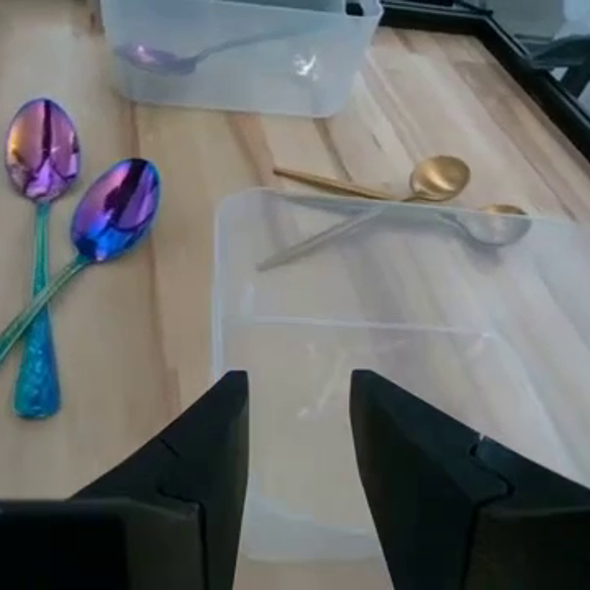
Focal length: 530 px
Check: the gold spoon near (433, 177) lies to the left of the end effector? (Y/N) N
find the forward offset of the gold spoon near (433, 177) from the fingertips along the tool axis About 28.5 centimetres
